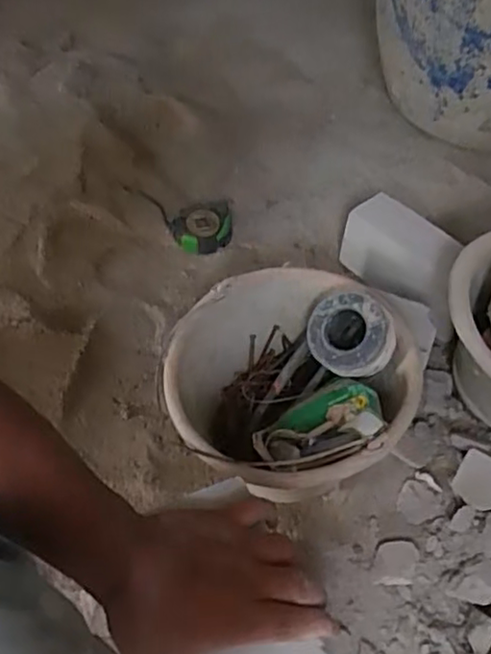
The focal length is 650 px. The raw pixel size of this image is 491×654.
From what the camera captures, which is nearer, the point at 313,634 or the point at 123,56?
the point at 313,634

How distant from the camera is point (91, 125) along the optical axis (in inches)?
40.03

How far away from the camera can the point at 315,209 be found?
0.988 m

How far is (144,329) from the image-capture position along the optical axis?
2.794 feet

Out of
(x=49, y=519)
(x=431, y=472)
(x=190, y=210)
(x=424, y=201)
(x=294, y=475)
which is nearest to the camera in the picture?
(x=49, y=519)

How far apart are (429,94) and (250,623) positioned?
2.896ft

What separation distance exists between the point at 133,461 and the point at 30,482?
1.259 feet

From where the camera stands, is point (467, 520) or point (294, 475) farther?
point (467, 520)

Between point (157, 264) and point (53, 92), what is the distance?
0.371 m

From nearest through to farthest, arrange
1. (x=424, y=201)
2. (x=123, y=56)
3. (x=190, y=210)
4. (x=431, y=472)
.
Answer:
1. (x=431, y=472)
2. (x=190, y=210)
3. (x=424, y=201)
4. (x=123, y=56)

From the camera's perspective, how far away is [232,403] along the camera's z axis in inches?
29.87

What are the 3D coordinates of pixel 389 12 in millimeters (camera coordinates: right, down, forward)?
(228, -497, 985)

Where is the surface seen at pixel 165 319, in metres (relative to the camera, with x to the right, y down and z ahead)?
(-0.106, -0.011, 0.862)

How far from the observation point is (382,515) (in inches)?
28.05

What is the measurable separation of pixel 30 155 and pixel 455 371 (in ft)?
2.258

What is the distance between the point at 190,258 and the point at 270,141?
0.319 metres

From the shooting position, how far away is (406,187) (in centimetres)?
107.1

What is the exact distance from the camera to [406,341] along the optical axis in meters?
0.663

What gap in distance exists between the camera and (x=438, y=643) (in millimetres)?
625

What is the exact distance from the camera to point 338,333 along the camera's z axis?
70.4cm

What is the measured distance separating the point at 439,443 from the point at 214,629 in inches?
16.16

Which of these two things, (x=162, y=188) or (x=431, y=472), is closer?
(x=431, y=472)

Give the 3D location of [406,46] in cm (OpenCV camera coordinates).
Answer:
(25.8, -44.8, 99.8)
